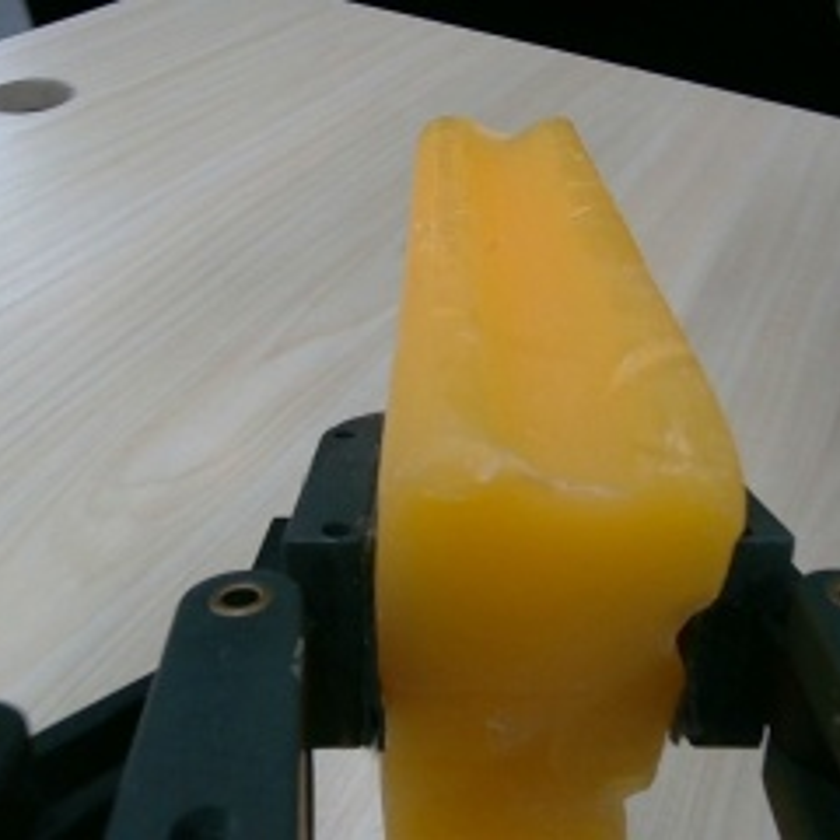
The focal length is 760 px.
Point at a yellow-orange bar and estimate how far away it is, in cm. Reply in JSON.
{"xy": [561, 488], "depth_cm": 6.1}
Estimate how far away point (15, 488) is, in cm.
22.6
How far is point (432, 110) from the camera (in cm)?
43.8
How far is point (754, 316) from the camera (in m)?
0.311
